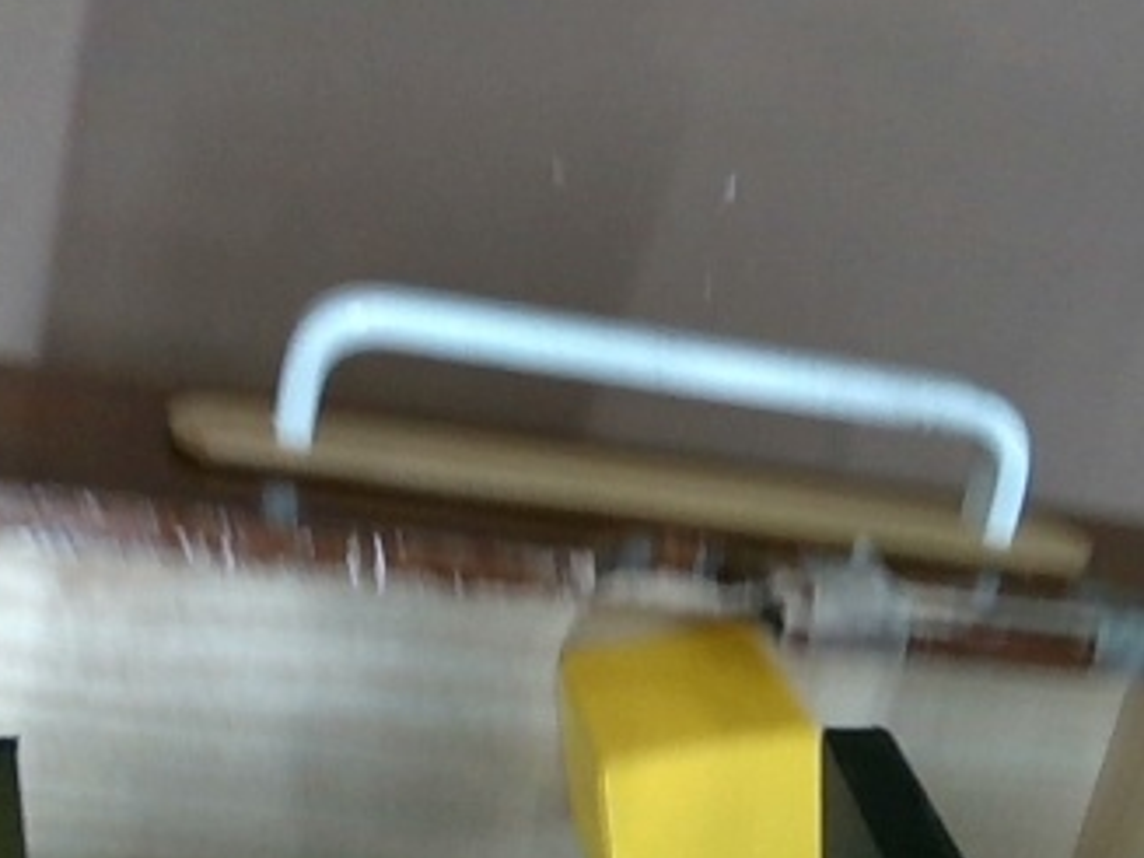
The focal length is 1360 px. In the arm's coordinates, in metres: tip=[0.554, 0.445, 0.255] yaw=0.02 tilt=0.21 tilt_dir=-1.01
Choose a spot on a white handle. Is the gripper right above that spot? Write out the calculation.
White handle: at (372, 313)
Going straight down, the gripper lands at: (379, 216)
Offset right in the picture ~ -0.004 m
Offset up in the picture ~ 0.018 m, after correcting for the viewing angle (in raw pixels, the point is below the landing spot)
Picture right, in the arm's axes = (cos(yaw), sin(yaw)) = (cos(0.02), sin(0.02)) = (1.000, 0.020)
Picture up, in the arm's axes = (-sin(yaw), cos(yaw)) = (-0.020, 1.000)
Move = offset right * picture right + offset up * picture up = -0.004 * (1.000, 0.020) + 0.018 * (-0.020, 1.000) = (-0.004, 0.018) m
New position = tip + move = (0.554, 0.445) + (-0.004, 0.018) = (0.550, 0.463) m
Length of the move = sqrt((-0.004)**2 + 0.018**2) = 0.018 m
Lined up (within 0.02 m)? 0.018 < 0.02, so yes
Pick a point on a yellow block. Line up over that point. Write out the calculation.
Yellow block: at (690, 740)
Going straight down, the gripper lands at: (379, 216)
Offset right in the picture ~ 0.059 m
Offset up in the picture ~ -0.071 m
Picture right, in the arm's axes = (cos(yaw), sin(yaw)) = (cos(0.02), sin(0.02)) = (1.000, 0.020)
Picture up, in the arm's axes = (-sin(yaw), cos(yaw)) = (-0.020, 1.000)
Move = offset right * picture right + offset up * picture up = 0.059 * (1.000, 0.020) + (-0.071) * (-0.020, 1.000) = (0.060, -0.070) m
New position = tip + move = (0.554, 0.445) + (0.060, -0.070) = (0.614, 0.375) m
Length of the move = sqrt(0.060**2 + (-0.070)**2) = 0.092 m
Lined up before moving (within 0.02 m)? 0.092 >= 0.02, so no
